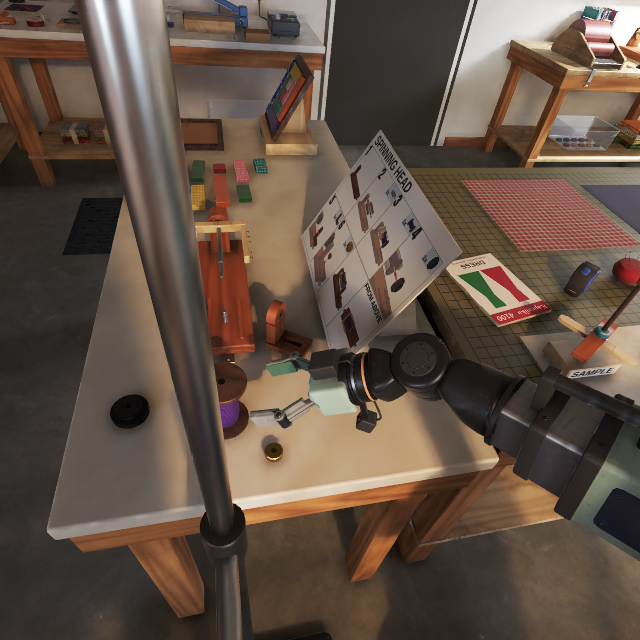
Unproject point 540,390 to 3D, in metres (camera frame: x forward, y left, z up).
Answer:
(0.403, -0.209, -0.067)

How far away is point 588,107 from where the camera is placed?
3.66 m

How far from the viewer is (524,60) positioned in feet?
9.96

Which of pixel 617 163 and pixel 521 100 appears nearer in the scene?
pixel 521 100

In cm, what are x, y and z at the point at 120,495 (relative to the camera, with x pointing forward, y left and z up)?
(57.8, 27.1, -23.9)

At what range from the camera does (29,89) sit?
9.146ft

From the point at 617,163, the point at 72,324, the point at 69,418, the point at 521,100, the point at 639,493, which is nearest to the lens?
the point at 639,493

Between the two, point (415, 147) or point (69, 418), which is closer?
point (69, 418)

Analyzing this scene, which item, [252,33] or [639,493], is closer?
[639,493]

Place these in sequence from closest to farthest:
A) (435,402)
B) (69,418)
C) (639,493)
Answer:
(639,493), (435,402), (69,418)

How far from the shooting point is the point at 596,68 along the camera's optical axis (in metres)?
2.74

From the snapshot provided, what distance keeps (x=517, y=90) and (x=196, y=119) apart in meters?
3.06

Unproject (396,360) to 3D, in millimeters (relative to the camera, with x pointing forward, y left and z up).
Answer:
(501, -90, -48)

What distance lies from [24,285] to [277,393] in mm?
1883

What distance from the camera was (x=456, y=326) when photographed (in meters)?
0.84

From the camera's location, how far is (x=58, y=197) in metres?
2.57

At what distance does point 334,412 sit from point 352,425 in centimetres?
14.8

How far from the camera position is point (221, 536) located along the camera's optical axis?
38.8 cm

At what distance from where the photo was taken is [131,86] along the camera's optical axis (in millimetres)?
121

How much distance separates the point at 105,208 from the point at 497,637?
8.881ft

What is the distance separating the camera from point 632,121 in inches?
136.88

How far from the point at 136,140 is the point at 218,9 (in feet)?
10.61

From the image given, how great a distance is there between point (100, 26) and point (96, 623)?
1475 mm
